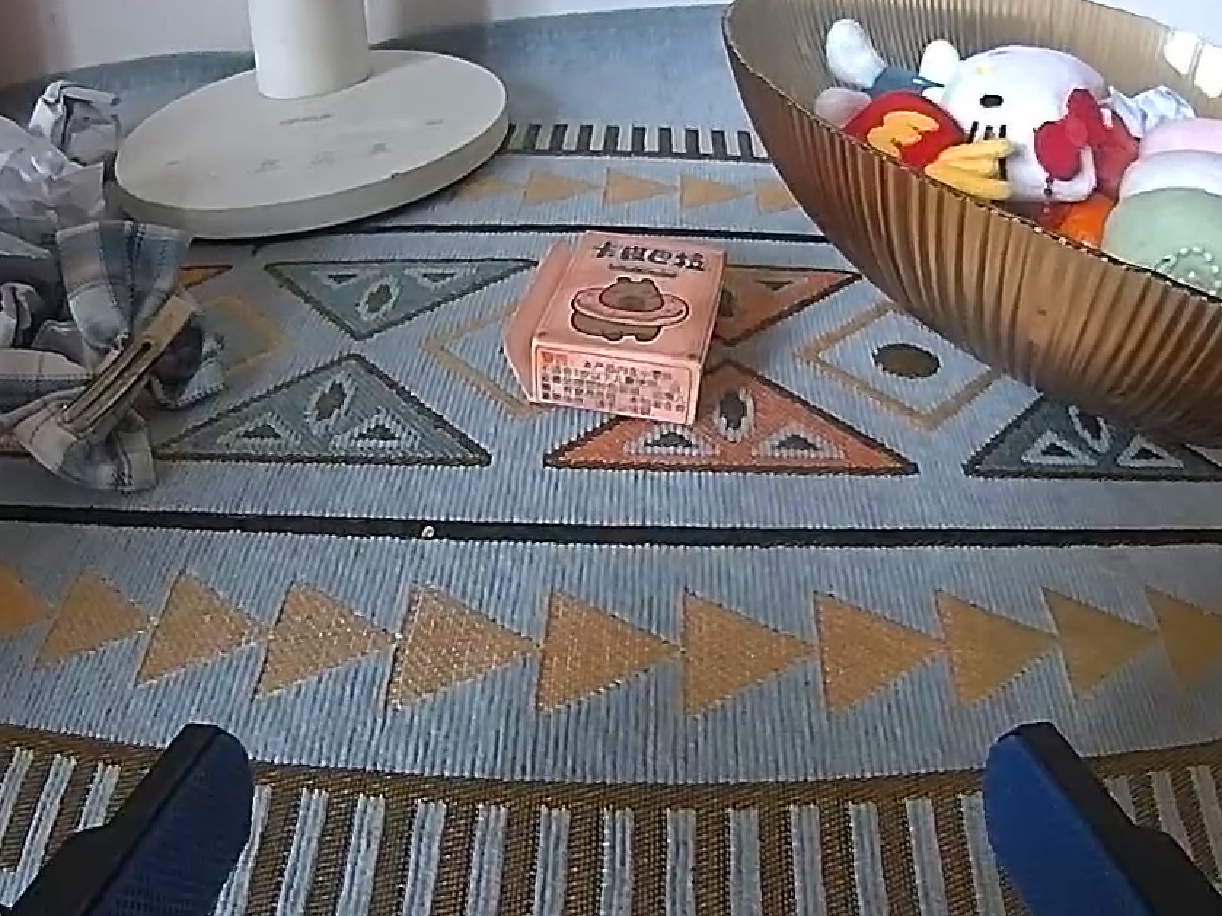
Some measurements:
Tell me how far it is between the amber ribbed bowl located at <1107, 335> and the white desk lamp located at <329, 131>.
26.9cm
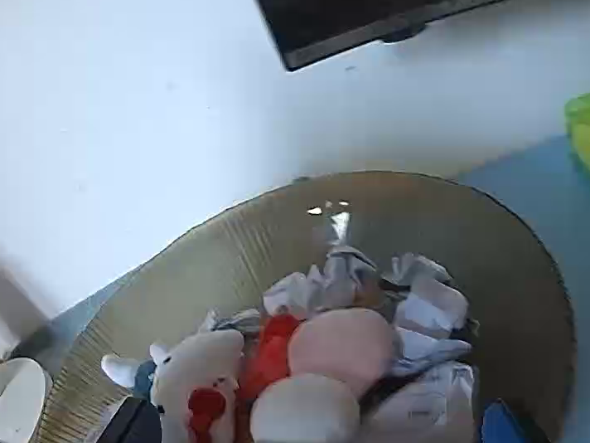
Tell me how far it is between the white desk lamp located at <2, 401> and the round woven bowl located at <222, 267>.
24.2cm
